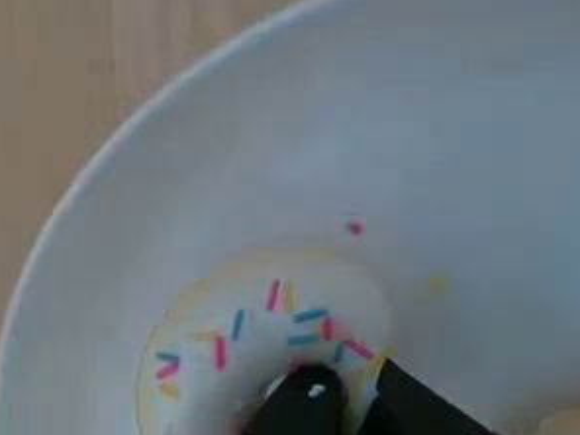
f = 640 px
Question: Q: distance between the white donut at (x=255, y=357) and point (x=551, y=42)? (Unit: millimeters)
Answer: Approximately 66 mm.

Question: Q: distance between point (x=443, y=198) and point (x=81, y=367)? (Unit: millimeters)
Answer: Approximately 77 mm.

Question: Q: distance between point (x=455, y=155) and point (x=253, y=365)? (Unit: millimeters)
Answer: Approximately 47 mm.

